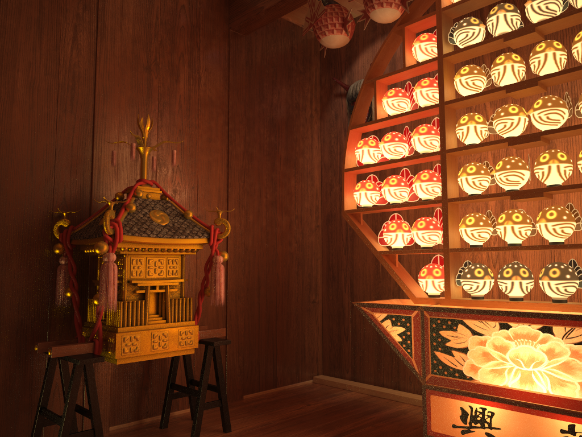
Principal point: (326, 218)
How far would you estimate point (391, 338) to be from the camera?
2.23 m

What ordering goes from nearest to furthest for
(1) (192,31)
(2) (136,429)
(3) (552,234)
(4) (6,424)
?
(3) (552,234) → (4) (6,424) → (2) (136,429) → (1) (192,31)

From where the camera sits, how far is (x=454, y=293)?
220 centimetres

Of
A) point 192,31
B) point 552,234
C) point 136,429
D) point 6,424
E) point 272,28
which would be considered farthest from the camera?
point 272,28

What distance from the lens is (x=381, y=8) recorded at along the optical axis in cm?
223

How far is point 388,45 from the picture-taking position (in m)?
2.55

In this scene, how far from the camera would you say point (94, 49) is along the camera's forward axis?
2.55m

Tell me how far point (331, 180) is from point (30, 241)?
6.39 feet

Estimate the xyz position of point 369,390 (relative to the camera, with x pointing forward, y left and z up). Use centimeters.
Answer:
(310, -27, -106)

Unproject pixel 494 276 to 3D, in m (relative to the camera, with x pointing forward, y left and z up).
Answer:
(2.70, -0.91, -0.31)

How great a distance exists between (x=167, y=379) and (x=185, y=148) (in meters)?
1.28

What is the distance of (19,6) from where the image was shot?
7.61 ft

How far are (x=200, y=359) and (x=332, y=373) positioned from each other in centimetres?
102

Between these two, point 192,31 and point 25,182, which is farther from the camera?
point 192,31

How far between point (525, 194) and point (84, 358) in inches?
71.6

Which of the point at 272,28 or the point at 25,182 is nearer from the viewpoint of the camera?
the point at 25,182

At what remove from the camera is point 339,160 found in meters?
3.56

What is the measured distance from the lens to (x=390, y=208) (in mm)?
2440

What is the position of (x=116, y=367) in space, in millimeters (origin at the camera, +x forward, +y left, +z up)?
(2518, 1049, -748)

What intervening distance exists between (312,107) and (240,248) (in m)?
1.22

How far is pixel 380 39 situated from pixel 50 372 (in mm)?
2703

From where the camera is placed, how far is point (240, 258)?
10.2ft
